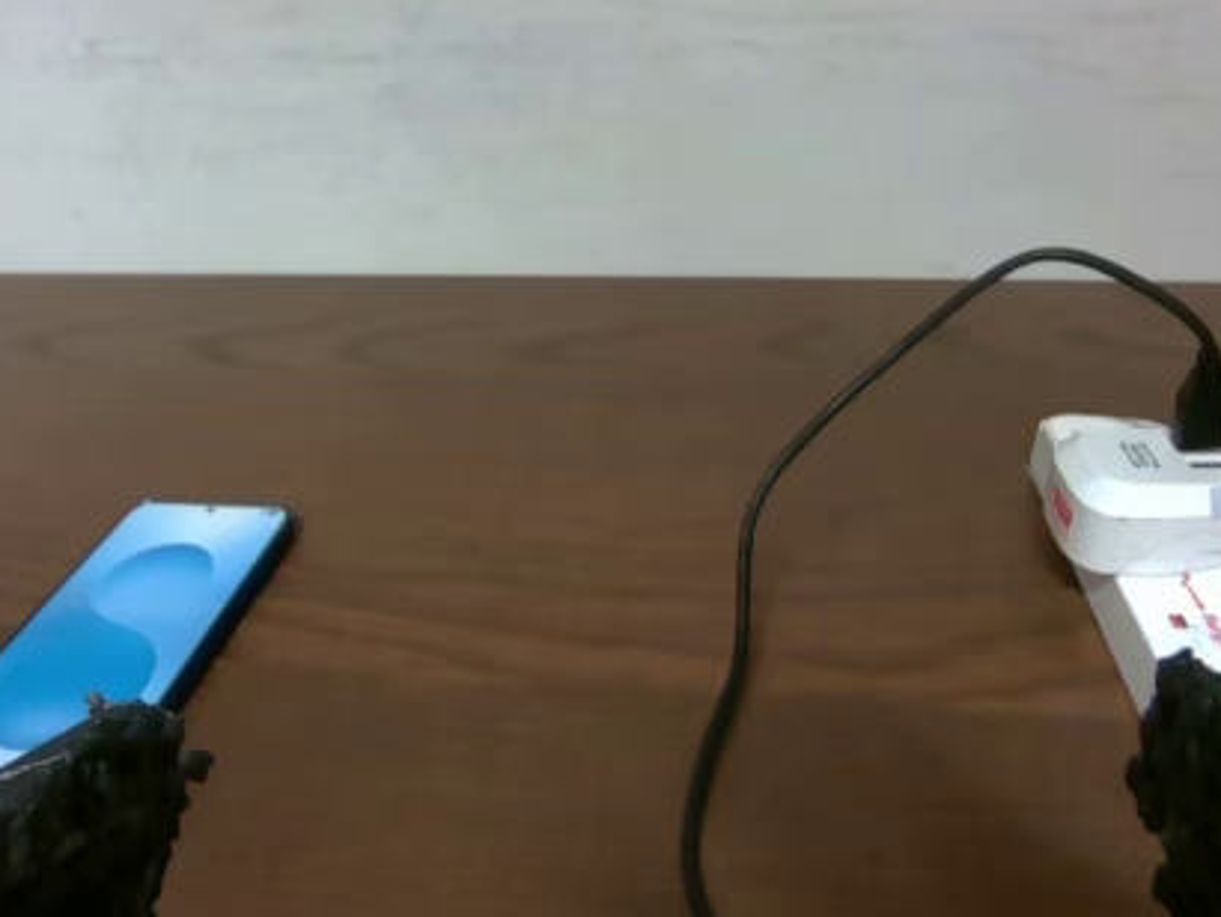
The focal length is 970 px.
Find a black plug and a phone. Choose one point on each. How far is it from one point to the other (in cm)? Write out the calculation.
Black plug: pixel (1204, 403), depth ≈ 32.6 cm
Phone: pixel (132, 626), depth ≈ 34.6 cm
Difference in the image plane ≈ 38.2 cm
Depth difference = 34.6 - 32.6 = 2.0 cm
Straight-line distance = √(difference in the image plane² + depth difference²) = √(38.2² + 2.0²) = 38.3 cm
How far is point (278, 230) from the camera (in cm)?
64.5
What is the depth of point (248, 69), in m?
0.591
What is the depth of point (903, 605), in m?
0.352
